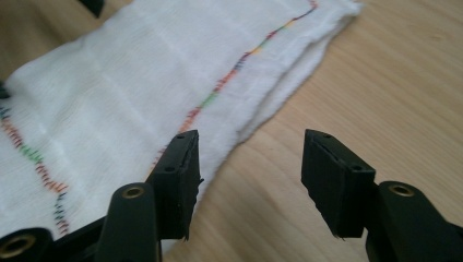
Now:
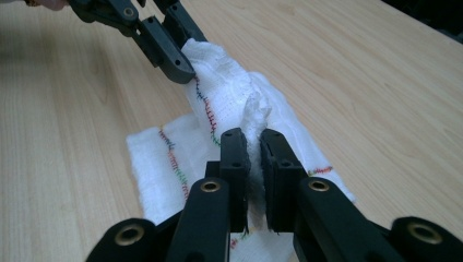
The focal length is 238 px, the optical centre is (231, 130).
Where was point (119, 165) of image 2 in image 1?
out of view
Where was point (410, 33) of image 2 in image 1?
out of view
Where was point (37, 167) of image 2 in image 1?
out of view
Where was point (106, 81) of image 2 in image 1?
out of view
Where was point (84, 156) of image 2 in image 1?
out of view
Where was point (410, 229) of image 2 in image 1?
on the gripper
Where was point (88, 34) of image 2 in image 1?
out of view
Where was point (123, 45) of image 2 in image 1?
out of view
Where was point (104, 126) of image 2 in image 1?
out of view
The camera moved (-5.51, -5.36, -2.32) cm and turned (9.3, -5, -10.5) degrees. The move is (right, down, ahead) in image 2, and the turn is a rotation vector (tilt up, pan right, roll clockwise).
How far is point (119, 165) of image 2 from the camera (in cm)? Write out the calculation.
Match in image 1: out of view, so can't triangulate
Estimated depth ~ 19.2 cm
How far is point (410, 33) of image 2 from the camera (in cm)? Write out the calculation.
Match in image 1: out of view, so can't triangulate
Estimated depth ~ 35.7 cm
